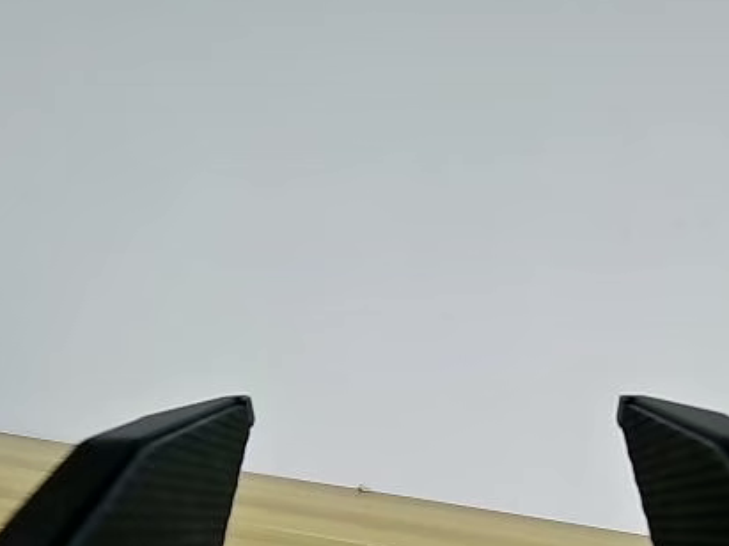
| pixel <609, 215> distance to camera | 618 millimeters |
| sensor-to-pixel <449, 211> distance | 675 millimeters |
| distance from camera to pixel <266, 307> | 751 millimeters |
